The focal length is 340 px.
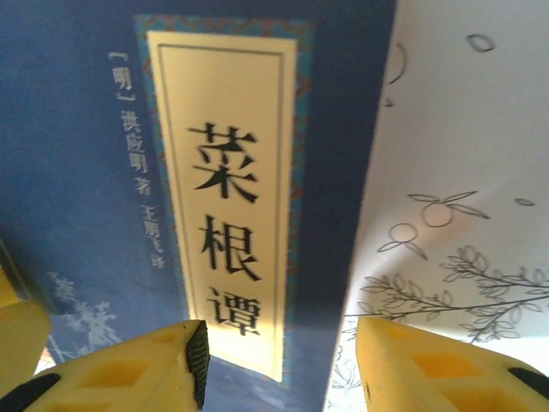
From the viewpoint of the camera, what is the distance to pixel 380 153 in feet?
0.240

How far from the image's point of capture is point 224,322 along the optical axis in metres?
0.116

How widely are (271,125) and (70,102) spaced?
55 mm

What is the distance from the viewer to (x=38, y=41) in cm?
8.1

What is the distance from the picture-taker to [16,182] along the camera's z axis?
0.108 metres

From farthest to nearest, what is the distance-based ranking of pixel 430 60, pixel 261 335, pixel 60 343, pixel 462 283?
1. pixel 60 343
2. pixel 261 335
3. pixel 462 283
4. pixel 430 60

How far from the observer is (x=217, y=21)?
0.068m

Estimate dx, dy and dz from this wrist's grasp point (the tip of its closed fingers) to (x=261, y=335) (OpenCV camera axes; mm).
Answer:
(-7, 9, 21)

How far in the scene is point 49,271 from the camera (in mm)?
128

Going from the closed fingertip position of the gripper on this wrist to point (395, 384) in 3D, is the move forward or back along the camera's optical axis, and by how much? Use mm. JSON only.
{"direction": "back", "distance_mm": 28}

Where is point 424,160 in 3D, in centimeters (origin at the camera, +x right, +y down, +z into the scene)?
(3.1, -1.0, 7.1)

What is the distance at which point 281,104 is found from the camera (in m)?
0.073

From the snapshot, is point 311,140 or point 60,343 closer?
point 311,140

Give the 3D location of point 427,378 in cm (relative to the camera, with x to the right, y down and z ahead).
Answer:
(2.7, 3.1, 6.0)

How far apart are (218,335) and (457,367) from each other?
0.080m

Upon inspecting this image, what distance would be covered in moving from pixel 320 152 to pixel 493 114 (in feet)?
0.113

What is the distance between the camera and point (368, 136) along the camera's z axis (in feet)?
0.235

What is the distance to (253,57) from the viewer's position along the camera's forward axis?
7.0cm

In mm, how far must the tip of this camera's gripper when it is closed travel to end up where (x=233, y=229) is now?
32

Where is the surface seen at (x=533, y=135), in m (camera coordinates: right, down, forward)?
(0.049, -0.013, 0.063)

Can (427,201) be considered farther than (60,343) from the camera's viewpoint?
No

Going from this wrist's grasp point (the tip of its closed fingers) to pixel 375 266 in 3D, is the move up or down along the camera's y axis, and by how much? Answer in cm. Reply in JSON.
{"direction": "up", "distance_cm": 2.0}

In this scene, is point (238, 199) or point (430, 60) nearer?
point (430, 60)

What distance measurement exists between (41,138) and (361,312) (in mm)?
106

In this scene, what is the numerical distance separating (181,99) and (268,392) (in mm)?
114

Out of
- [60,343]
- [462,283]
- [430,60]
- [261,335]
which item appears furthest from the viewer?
[60,343]

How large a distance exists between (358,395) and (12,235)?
0.139 meters
